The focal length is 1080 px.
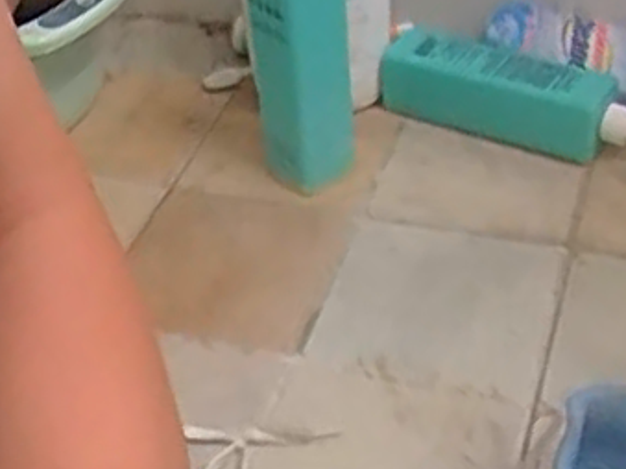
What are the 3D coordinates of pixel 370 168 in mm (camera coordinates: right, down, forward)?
(44, -50, 845)

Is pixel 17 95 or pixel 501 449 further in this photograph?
pixel 501 449

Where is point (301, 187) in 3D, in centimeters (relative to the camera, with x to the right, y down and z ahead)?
(-0.8, -3.4, 81.5)

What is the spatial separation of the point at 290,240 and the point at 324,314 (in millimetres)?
80

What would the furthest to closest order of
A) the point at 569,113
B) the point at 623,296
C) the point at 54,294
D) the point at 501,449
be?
the point at 569,113, the point at 623,296, the point at 501,449, the point at 54,294

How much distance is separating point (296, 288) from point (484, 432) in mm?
174

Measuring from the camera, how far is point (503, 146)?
865 mm

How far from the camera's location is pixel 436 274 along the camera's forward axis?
74.2 cm

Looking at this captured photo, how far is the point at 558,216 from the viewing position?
78.1 cm

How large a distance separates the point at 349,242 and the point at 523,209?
5.15 inches

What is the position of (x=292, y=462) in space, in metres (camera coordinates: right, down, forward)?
(-0.012, 0.132, 0.616)

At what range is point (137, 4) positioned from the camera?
1.062 meters

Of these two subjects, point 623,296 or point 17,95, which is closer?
point 17,95

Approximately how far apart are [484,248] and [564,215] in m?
0.068

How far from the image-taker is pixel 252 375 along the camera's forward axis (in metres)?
0.691

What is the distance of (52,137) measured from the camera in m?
0.353

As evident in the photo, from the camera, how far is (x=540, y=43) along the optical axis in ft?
2.912

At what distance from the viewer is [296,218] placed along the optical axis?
79.9 cm

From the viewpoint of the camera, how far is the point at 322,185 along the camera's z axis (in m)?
0.807

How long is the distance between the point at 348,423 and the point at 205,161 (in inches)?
12.13

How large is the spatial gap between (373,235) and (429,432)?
0.613 ft

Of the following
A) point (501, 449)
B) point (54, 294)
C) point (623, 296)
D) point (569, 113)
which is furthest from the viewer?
point (569, 113)
